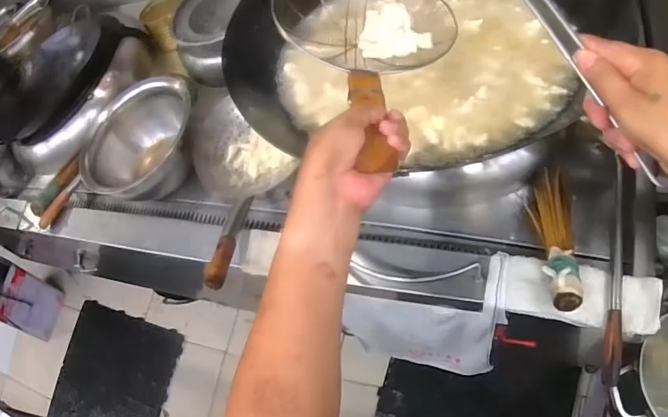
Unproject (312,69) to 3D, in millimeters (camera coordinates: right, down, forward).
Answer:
(-47, -257, 896)

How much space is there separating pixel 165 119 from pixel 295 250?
854 mm

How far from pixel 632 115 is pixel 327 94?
2.034 ft

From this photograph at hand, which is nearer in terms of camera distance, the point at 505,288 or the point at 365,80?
the point at 365,80

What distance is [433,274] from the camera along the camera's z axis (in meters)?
0.721

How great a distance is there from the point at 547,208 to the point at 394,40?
0.391m

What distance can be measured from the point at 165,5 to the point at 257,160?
25.52 inches

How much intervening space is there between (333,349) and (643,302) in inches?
21.52

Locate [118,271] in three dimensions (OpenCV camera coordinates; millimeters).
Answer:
(-804, 201, 1706)

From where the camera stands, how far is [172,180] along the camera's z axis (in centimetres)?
104.2

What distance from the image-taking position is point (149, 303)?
186.1cm

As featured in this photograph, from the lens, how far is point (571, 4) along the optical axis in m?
0.805

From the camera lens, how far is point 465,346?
937 millimetres

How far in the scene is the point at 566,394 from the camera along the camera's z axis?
1290 mm

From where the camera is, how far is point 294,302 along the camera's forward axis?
0.377 m

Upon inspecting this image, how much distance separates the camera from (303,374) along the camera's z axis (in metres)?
0.362

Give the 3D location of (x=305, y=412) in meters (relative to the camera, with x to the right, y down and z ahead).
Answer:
(-0.025, 0.152, 0.354)

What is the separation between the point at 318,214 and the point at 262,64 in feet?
1.730

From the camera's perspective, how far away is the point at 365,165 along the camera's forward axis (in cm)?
41.4
